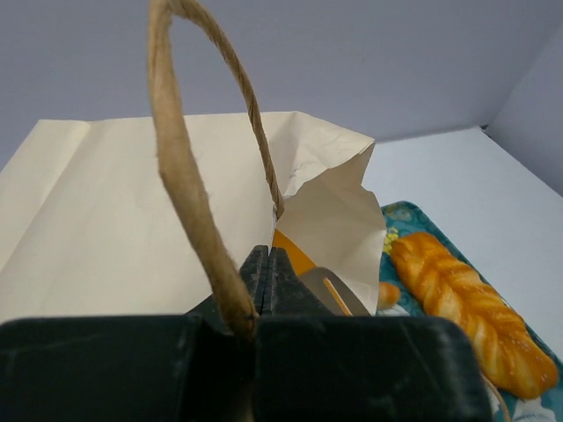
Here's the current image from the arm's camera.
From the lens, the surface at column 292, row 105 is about 0.538 m away.
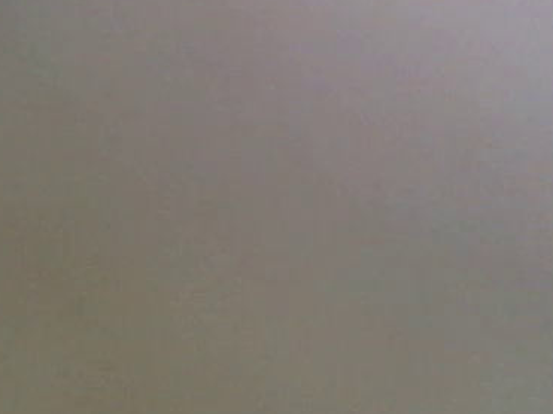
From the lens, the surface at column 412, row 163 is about 0.196 m away.
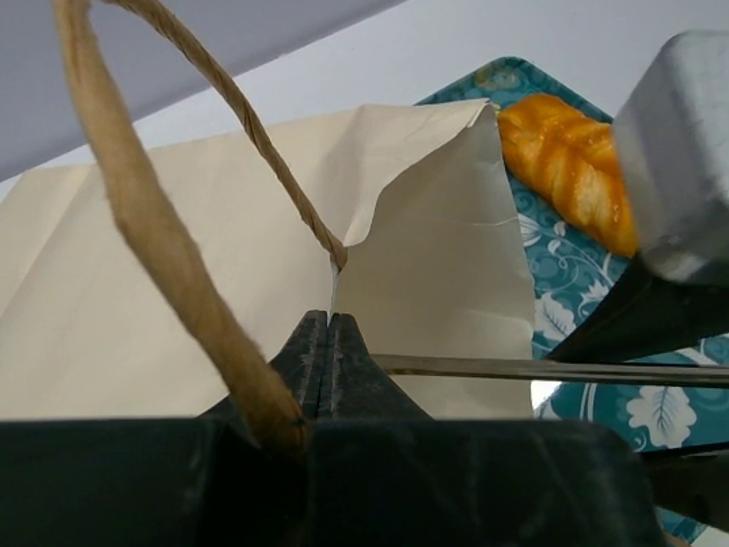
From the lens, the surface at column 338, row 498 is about 0.032 m away.
